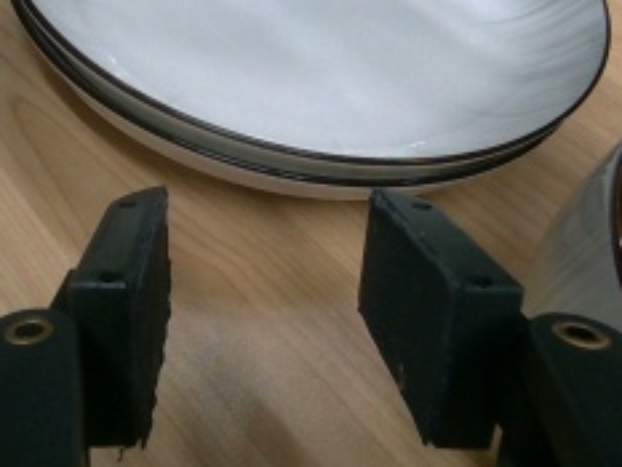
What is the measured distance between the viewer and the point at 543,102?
16.7 cm

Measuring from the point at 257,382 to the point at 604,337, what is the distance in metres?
0.076

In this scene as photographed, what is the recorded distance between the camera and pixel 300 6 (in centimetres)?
20.3

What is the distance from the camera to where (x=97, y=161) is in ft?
0.508

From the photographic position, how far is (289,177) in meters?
0.130

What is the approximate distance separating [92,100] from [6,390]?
8.9 cm

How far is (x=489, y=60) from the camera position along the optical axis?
0.646ft

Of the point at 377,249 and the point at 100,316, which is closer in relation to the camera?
the point at 100,316

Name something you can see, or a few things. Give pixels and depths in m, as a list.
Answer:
- plates (286,28): 0.196 m

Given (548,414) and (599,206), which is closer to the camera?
(548,414)

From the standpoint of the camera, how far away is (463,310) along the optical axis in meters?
0.076

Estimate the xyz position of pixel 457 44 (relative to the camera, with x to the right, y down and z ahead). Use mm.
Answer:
(48, -64, 205)

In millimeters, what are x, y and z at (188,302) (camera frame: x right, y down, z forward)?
(-30, 17, 140)

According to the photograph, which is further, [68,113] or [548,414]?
[68,113]

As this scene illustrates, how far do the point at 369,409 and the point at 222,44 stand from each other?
11.8 cm

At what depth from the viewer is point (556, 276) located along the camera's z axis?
0.112 m

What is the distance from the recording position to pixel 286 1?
7.98 inches
